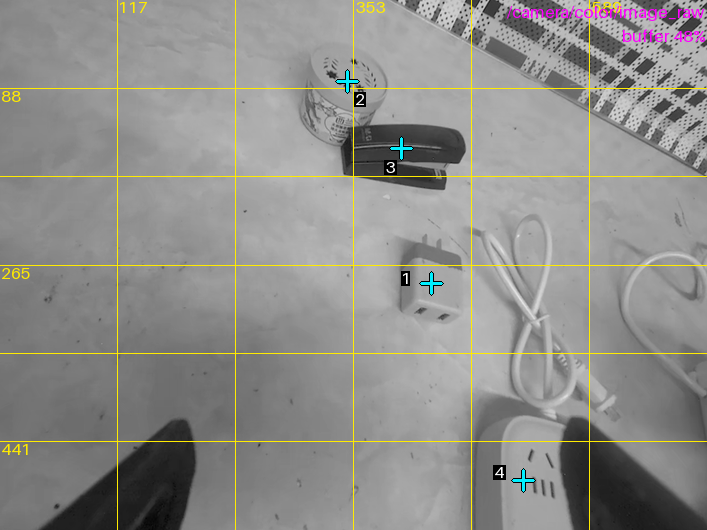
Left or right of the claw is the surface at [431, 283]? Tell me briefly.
Right, as far as I can tell.
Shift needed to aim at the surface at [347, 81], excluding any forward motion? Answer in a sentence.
It needs 20mm to the left and 51mm up.
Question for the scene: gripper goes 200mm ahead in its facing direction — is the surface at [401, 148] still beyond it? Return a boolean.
true
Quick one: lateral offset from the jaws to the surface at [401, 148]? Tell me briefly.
Approximately 23mm to the right.
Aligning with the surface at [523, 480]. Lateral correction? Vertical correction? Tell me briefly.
About 86mm to the right and 131mm down.
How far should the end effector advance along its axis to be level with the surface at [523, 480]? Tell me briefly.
Roughly 70mm ahead of the tips.
